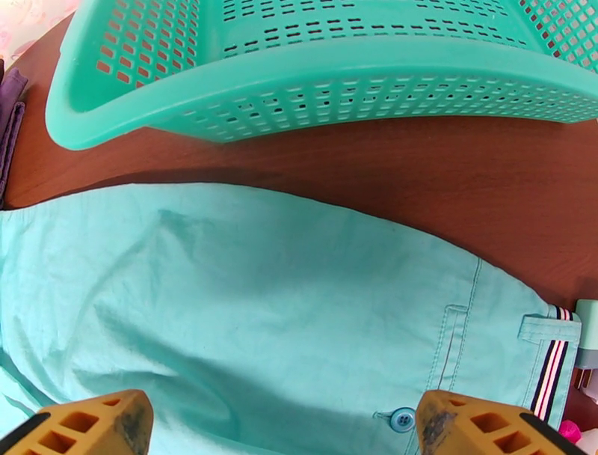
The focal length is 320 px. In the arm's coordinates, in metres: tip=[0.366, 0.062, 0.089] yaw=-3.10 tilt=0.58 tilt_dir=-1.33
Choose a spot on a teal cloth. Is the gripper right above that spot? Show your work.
Teal cloth: pixel (275, 321)
Going straight down, the gripper lands at: (315, 354)
Gap right in the picture ≈ -0.021 m
Gap up in the picture ≈ 0.018 m
Picture right, in the arm's axes = (cos(yaw), sin(yaw)) = (cos(-3.10), sin(-3.10)) = (-0.999, -0.042)
Picture up, in the arm's axes = (-sin(yaw), cos(yaw)) = (0.042, -0.999)
Move = gap right × picture right + gap up × picture up = -0.021 × (-0.999, -0.042) + 0.018 × (0.042, -0.999) = (0.022, -0.017) m
New position = tip + move = (0.366, 0.062) + (0.022, -0.017) = (0.388, 0.045) m
Distance to move = √(0.022² + (-0.017)²) = 0.028 m
Lined up (within 0.02 m)? 0.028 ≥ 0.02, so no
